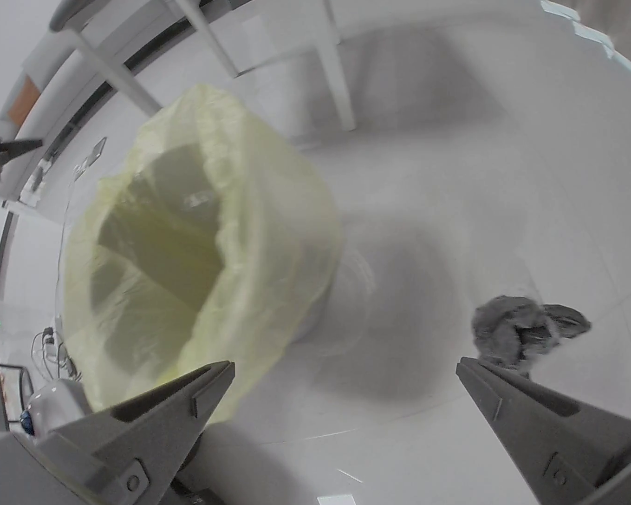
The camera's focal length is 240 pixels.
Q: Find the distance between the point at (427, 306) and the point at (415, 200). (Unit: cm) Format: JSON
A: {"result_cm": 16.8}
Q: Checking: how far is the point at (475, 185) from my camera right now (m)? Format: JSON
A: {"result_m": 0.332}
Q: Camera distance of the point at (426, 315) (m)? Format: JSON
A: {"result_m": 0.311}
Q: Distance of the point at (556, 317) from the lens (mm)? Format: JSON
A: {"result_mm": 140}
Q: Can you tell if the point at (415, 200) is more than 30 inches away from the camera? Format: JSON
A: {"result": false}
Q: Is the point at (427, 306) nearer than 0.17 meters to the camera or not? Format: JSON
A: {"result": false}
